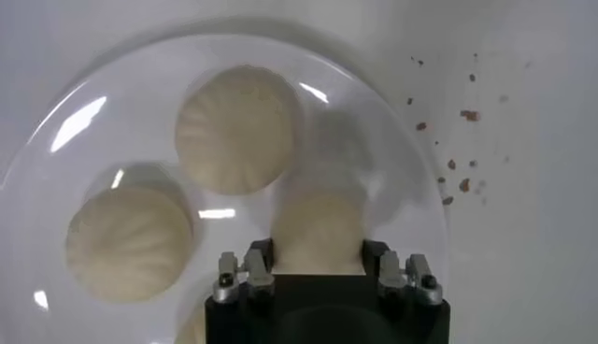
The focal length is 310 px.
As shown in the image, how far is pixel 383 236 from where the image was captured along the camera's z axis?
242 millimetres

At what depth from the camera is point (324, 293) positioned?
15.2cm

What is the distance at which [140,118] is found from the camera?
0.221 meters

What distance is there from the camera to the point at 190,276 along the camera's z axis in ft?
0.777

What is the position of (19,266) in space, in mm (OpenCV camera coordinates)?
(-206, 66, 224)

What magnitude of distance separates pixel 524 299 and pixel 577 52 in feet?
0.687

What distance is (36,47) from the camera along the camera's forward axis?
0.722 ft

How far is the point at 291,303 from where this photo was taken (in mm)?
146

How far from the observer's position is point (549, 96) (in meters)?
0.251

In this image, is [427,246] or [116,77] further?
[427,246]

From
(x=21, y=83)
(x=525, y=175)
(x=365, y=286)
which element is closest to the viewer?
(x=365, y=286)

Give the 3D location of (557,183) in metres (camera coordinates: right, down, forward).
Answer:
(0.215, 0.007, 0.259)

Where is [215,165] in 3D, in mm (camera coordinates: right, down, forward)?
(-59, -7, 209)

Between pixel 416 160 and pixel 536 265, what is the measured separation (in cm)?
15.0

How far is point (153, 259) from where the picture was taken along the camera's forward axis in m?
0.196

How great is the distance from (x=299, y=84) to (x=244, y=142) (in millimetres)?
58

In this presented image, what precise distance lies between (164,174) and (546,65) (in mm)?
313

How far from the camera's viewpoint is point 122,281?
192 millimetres

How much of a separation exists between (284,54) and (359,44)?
0.205 feet

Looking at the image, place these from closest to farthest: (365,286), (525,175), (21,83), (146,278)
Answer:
(365,286) → (146,278) → (21,83) → (525,175)

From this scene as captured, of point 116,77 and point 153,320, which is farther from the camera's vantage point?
point 153,320

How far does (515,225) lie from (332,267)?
0.539ft

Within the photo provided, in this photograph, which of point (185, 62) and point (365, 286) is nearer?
point (365, 286)
